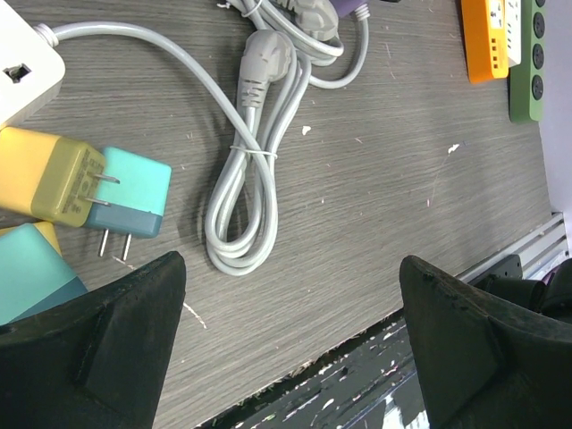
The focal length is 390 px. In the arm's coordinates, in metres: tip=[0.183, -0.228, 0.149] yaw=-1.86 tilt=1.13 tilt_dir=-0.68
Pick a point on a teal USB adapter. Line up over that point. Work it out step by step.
Teal USB adapter: pixel (128, 214)
Spot straight below the gripper: (165, 264)
Gap right in the picture ≈ -0.032 m
Gap up in the picture ≈ 0.027 m
Picture right, in the arm's axes = (cos(yaw), sin(yaw)) = (cos(-1.86), sin(-1.86)) = (-0.285, -0.958)
Picture up, in the arm's axes = (-sin(yaw), cos(yaw)) = (0.958, -0.285)
Move = gap right × picture right + gap up × picture up = -0.032 × (-0.285, -0.958) + 0.027 × (0.958, -0.285) = (0.035, 0.023) m
New position = tip + move = (0.183, -0.228) + (0.035, 0.023) = (0.218, -0.205) m
Length of the move = √(0.035² + 0.023²) = 0.042 m
Lined up already (within 0.02 m)? 0.042 ≥ 0.02, so no
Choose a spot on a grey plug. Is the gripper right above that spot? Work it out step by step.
Grey plug: pixel (264, 64)
Spot straight below the gripper: (165, 264)
Gap right in the picture ≈ 0.042 m
Gap up in the picture ≈ 0.130 m
Picture right, in the arm's axes = (cos(yaw), sin(yaw)) = (cos(-1.86), sin(-1.86)) = (-0.285, -0.958)
Picture up, in the arm's axes = (-sin(yaw), cos(yaw)) = (0.958, -0.285)
Move = gap right × picture right + gap up × picture up = 0.042 × (-0.285, -0.958) + 0.130 × (0.958, -0.285) = (0.113, -0.077) m
New position = tip + move = (0.183, -0.228) + (0.113, -0.077) = (0.296, -0.305) m
Length of the move = √(0.113² + (-0.077)²) = 0.137 m
Lined up (within 0.02 m)? 0.137 ≥ 0.02, so no
